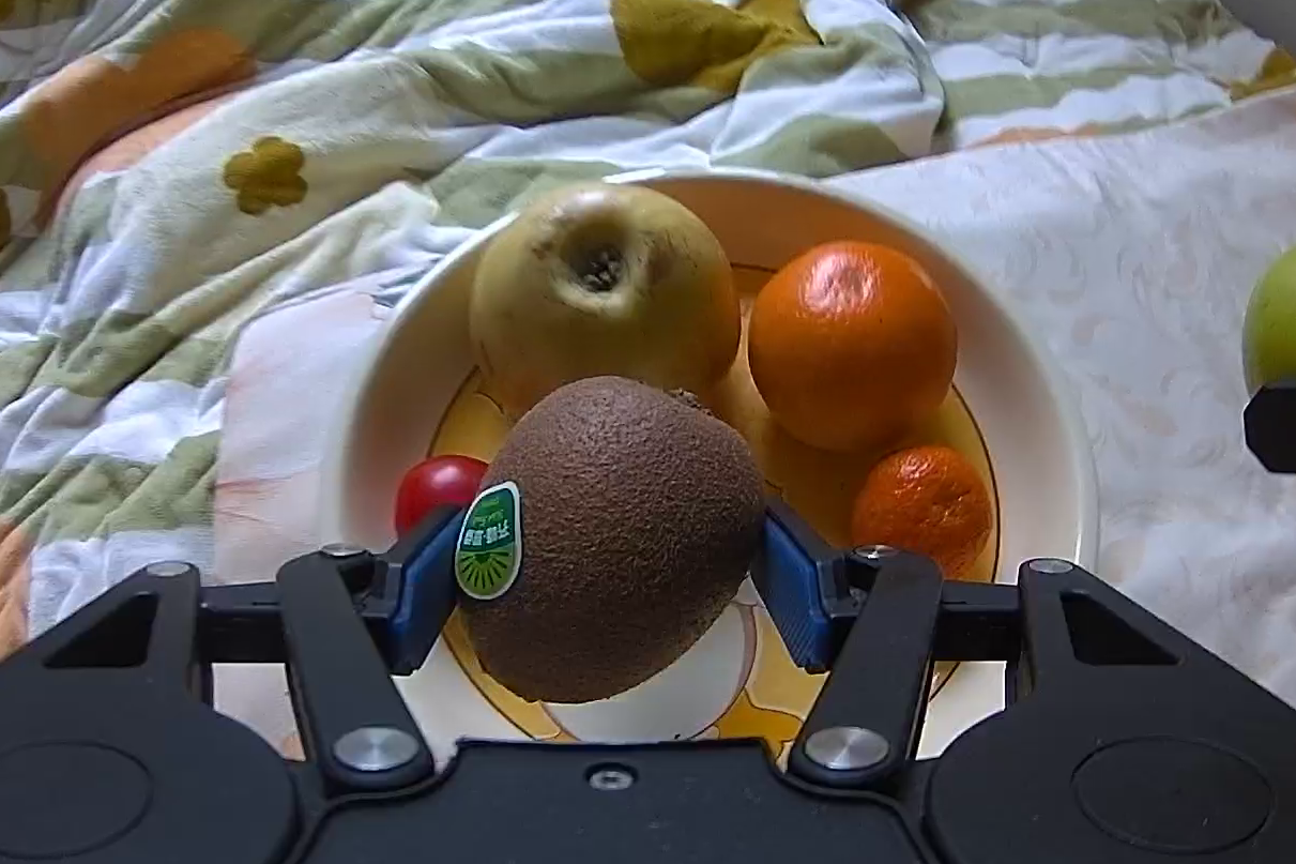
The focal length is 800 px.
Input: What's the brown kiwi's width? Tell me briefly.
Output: Looks like 4.6 centimetres.
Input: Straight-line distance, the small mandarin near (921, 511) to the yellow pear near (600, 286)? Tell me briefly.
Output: 9.2 centimetres or so.
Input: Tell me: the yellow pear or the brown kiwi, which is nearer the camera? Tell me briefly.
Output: The brown kiwi is the nearer one.
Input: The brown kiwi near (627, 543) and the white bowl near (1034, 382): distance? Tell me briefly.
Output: roughly 13.6 centimetres
